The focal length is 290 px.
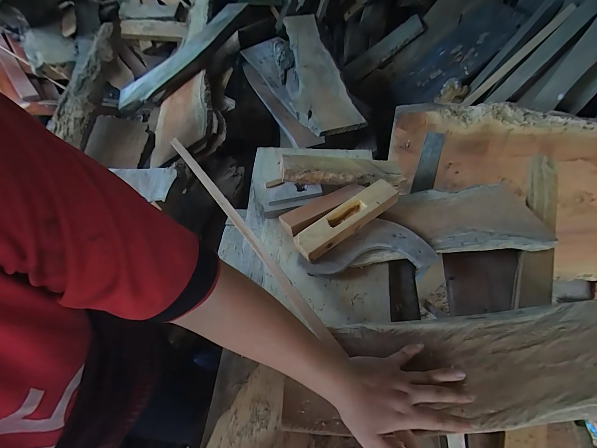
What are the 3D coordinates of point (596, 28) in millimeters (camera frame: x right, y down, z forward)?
(943, -621, 917)

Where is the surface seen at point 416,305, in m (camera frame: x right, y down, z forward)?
(0.205, 0.140, 0.501)

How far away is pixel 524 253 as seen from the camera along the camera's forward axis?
0.506 meters

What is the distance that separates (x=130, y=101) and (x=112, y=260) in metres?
1.968

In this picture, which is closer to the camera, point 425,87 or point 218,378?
point 218,378

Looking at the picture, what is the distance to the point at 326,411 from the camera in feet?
1.154

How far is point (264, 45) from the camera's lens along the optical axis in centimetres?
166.6

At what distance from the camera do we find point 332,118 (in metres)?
1.124

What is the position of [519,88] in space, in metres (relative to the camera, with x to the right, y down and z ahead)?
(0.828, -0.509, 1.084)

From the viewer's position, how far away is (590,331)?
1.238 feet

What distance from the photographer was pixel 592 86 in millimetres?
1014

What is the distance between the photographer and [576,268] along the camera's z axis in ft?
3.511

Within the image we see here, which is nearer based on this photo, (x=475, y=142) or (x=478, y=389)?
(x=478, y=389)

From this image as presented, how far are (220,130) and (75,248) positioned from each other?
1.311 meters

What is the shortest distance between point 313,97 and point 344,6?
1349 millimetres

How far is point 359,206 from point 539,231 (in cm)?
31.3

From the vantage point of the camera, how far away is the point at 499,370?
361 mm

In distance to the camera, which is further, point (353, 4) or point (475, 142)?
point (353, 4)

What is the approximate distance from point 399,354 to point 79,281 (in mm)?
348

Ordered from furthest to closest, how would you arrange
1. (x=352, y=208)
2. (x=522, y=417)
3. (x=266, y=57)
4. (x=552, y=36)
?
(x=266, y=57)
(x=552, y=36)
(x=352, y=208)
(x=522, y=417)

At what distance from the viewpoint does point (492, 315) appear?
0.406 metres

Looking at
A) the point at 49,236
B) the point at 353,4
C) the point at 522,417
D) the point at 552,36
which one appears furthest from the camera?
the point at 353,4

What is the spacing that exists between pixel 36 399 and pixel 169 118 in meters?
1.578
